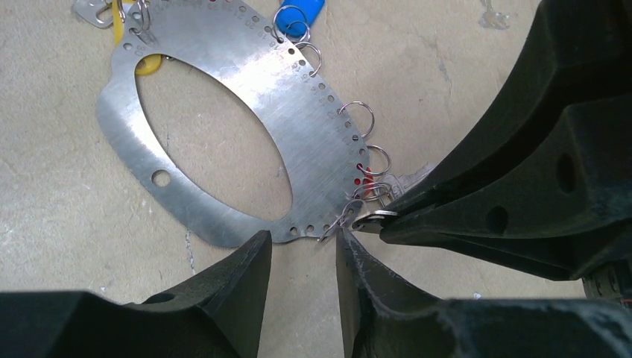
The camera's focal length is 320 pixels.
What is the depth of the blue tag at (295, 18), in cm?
20.5
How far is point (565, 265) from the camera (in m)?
0.109
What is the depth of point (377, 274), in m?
0.091
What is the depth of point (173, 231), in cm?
16.2
